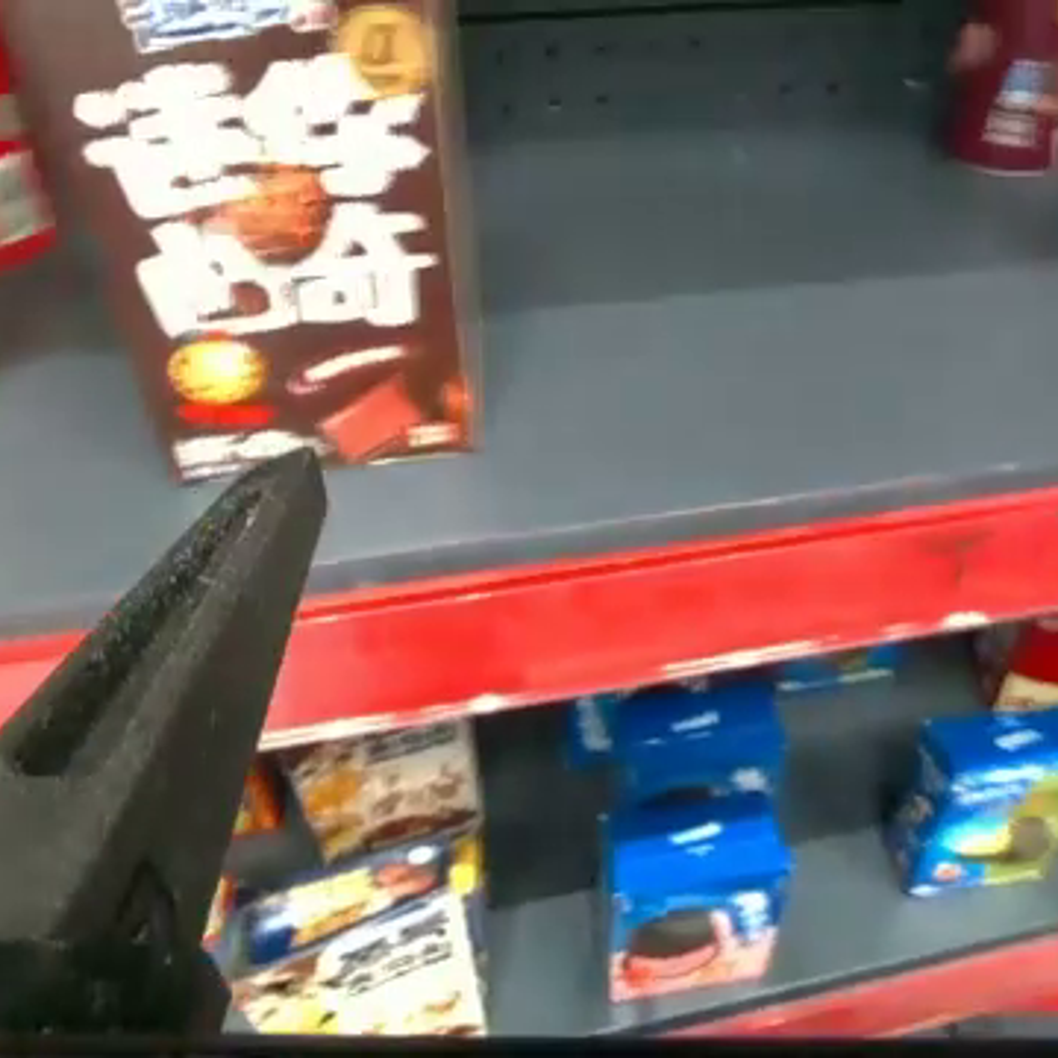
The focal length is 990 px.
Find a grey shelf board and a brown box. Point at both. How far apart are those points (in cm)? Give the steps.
Grey shelf board: at (818, 327), depth ≈ 36.7 cm
Brown box: at (245, 121), depth ≈ 22.3 cm
Offset across the image ≈ 15.9 cm
Depth offset = 36.7 − 22.3 = 14.4 cm
Straight-line distance = √(offset across the image² + depth offset²) = √(15.9² + 14.4²) = 21.5 cm
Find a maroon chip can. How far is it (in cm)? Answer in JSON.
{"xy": [1035, 48], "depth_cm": 43.0}
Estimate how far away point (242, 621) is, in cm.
9.9
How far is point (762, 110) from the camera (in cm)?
50.6
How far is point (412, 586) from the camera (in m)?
0.270
